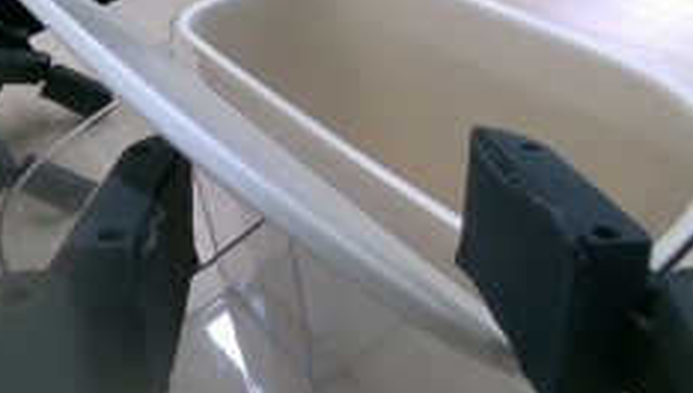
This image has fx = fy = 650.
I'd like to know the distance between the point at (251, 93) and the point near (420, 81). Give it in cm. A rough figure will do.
7 cm
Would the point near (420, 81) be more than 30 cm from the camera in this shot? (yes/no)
no
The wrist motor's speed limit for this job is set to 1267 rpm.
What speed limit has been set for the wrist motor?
The wrist motor's speed limit is 1267 rpm.
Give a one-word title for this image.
Gripper
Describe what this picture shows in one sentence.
Two black gripper fingers reach toward a pale, open container with rounded corners, with a long white-edged piece slanting across the view in front of it.
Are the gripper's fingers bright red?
No, the gripper's fingers are black.
